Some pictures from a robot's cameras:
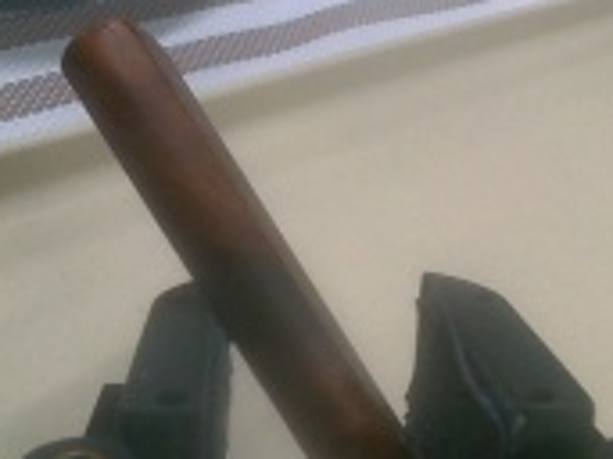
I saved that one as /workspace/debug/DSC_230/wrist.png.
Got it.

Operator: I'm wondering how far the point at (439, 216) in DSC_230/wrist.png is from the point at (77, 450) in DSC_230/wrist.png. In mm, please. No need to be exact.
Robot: Around 144 mm, point to point.
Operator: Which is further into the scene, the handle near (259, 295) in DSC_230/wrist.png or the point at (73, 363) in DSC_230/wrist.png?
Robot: That would be the point at (73, 363) in DSC_230/wrist.png.
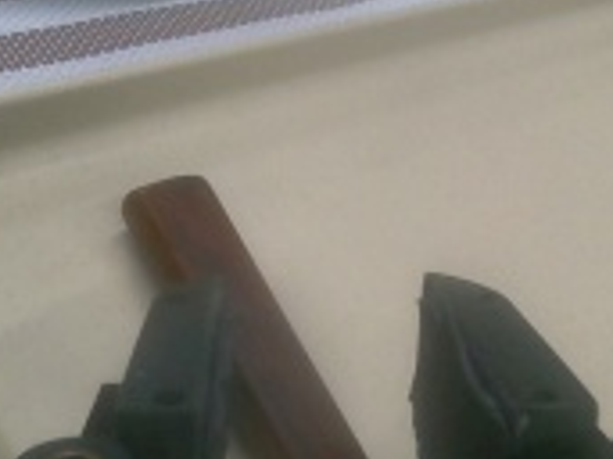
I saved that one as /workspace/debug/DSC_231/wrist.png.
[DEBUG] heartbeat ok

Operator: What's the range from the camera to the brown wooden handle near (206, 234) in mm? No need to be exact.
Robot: Maybe 133 mm.
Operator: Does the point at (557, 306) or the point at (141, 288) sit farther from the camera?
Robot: The more distant is the point at (557, 306).
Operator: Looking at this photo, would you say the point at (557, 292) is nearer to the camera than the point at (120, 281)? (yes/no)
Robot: no
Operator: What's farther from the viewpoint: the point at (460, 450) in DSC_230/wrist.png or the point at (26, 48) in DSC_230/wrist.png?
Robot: The point at (26, 48) in DSC_230/wrist.png, I'd say.
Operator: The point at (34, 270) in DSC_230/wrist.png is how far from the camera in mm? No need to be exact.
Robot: The camera is 147 mm from the point at (34, 270) in DSC_230/wrist.png.
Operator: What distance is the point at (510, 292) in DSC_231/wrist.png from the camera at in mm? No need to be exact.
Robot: The camera is 168 mm from the point at (510, 292) in DSC_231/wrist.png.
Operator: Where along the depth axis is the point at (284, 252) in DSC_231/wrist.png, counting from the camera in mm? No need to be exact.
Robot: Somewhere near 153 mm.
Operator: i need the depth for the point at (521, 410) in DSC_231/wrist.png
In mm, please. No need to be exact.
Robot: About 74 mm.
